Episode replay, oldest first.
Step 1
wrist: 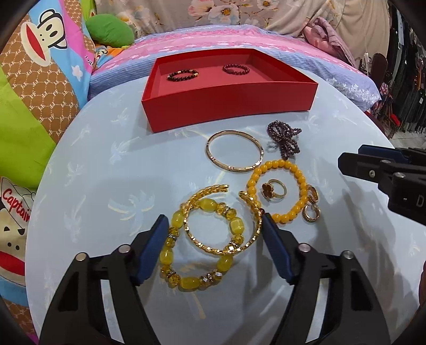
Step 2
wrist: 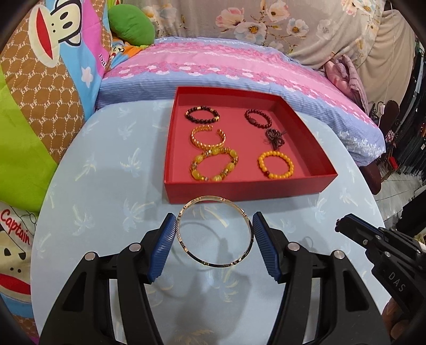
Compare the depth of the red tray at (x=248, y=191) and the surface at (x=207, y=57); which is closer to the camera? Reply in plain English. When the red tray at (x=248, y=191) and the surface at (x=207, y=57) are compared by distance to the camera, the closer is the red tray at (x=248, y=191).
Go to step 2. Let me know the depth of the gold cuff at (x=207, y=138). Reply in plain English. The camera sees the gold cuff at (x=207, y=138) at a depth of 281 mm.
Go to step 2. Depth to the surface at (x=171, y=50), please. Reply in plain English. Measured from the camera, the surface at (x=171, y=50) is 581 mm away.
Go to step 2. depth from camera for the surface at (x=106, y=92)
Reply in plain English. The estimated depth of the surface at (x=106, y=92) from the camera is 351 mm.
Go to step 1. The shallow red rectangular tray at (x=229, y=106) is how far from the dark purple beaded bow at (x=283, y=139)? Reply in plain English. The actual distance between the dark purple beaded bow at (x=283, y=139) and the shallow red rectangular tray at (x=229, y=106) is close to 77 mm.
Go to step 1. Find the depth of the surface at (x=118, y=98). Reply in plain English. Relative to the camera, the surface at (x=118, y=98) sits at a depth of 286 mm.
